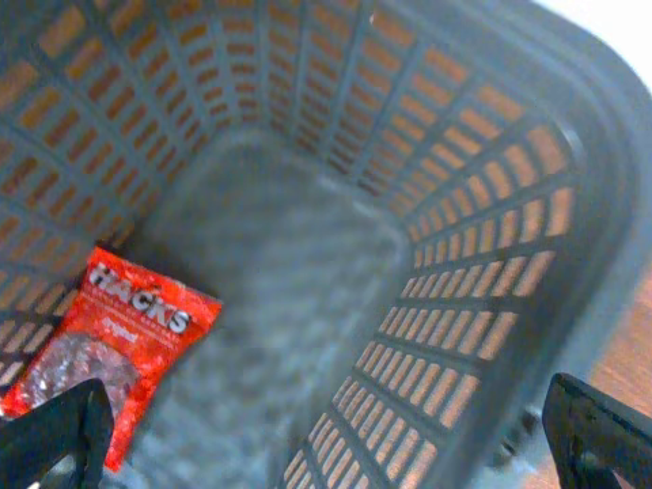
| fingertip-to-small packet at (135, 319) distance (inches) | 12 |
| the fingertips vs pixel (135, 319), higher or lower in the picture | lower |
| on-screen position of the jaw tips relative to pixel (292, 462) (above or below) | above |
